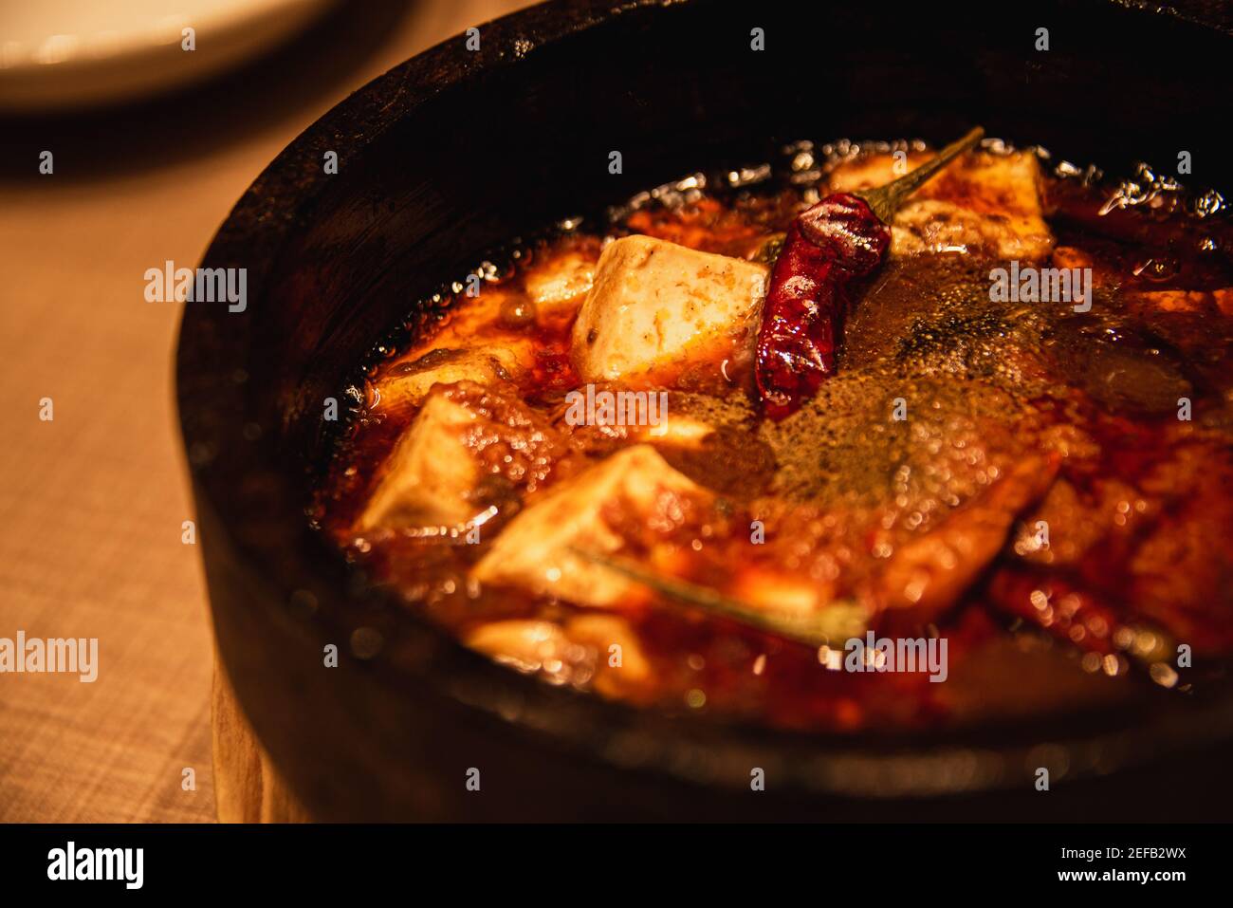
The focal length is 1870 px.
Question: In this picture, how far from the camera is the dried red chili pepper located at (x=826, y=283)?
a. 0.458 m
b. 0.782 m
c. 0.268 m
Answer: c

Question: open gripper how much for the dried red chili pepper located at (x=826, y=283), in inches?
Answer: 0.5 in.

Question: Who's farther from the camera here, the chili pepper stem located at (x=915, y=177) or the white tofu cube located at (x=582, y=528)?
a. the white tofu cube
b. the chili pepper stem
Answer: b

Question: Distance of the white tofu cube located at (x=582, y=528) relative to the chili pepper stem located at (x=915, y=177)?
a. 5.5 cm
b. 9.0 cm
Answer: b

